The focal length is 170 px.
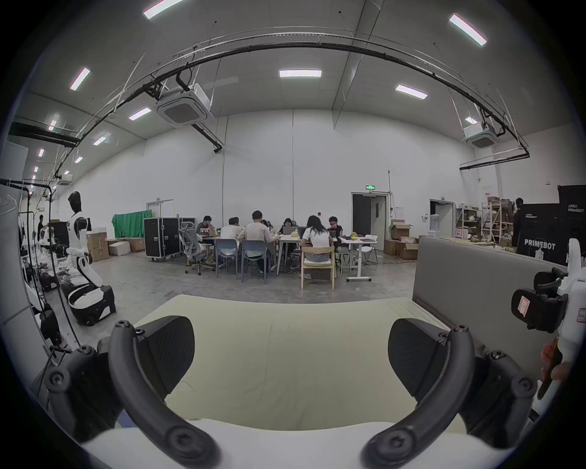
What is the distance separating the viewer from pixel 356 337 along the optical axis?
2.651 ft

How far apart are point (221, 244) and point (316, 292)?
202.5 cm

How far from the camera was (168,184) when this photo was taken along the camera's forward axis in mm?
5924

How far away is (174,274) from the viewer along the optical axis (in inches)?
128.86

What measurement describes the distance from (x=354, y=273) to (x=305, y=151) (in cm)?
447.4

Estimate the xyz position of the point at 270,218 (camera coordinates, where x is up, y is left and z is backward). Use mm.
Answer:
(586, 773, -5946)

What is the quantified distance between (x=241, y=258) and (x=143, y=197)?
675.8 cm

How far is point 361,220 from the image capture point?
6.499 meters

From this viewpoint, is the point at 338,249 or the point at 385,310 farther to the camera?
the point at 338,249

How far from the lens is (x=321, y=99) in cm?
487.1

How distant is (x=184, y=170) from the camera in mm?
5867

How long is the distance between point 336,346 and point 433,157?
8706mm

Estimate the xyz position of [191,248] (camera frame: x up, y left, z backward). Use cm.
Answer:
(-28.5, 217.6, -331.9)

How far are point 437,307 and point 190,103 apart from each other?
423.8cm

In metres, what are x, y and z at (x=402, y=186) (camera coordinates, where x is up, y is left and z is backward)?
(1.913, -4.245, -5.756)

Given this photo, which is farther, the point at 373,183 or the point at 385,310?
the point at 373,183

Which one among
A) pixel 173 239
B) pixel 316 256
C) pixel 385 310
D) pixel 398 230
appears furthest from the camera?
pixel 398 230

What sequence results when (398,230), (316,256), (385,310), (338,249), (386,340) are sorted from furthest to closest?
1. (398,230)
2. (338,249)
3. (316,256)
4. (385,310)
5. (386,340)

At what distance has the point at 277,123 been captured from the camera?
18.515 ft

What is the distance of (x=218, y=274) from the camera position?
11.526 ft

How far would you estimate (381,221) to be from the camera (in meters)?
6.242

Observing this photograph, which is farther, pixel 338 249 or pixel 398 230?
pixel 398 230

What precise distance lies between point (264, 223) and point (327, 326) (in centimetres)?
426.7
